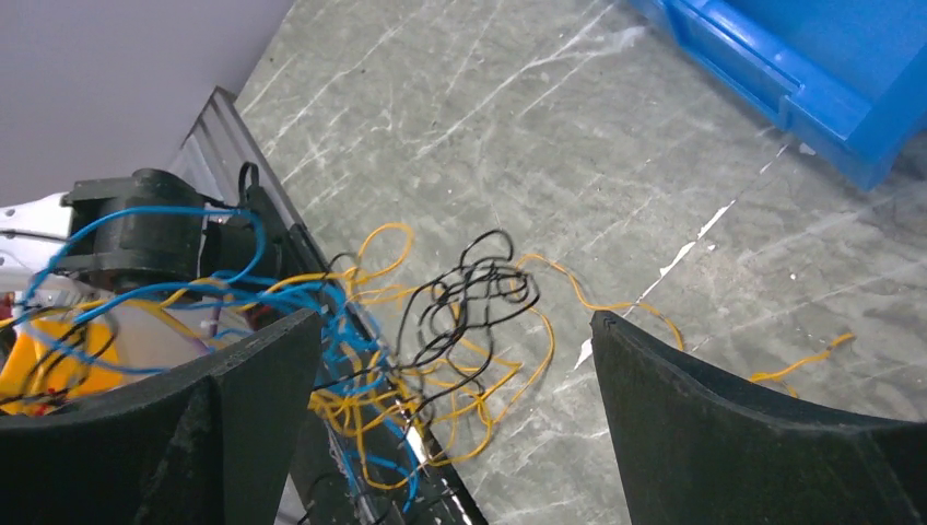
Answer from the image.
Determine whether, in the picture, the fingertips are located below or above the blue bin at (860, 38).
Below.

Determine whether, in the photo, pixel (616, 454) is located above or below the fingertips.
Below.

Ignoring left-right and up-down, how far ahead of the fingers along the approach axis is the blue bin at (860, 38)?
0.132 m.

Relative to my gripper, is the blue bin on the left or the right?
Right.

